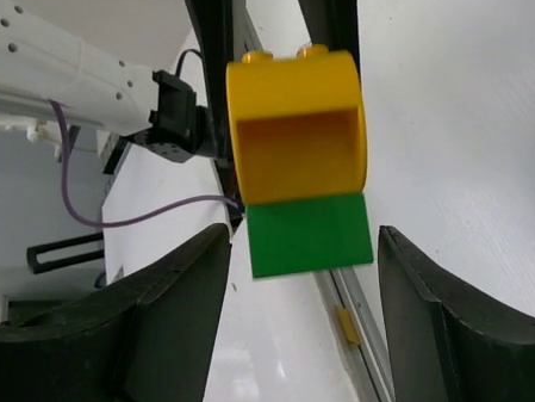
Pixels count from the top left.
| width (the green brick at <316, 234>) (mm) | 18 |
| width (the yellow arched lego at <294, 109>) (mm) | 32 |
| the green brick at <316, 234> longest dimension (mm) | 31 |
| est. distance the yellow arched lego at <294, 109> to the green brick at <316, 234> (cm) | 3 |
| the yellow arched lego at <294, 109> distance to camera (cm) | 11 |
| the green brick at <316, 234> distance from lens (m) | 0.12 |
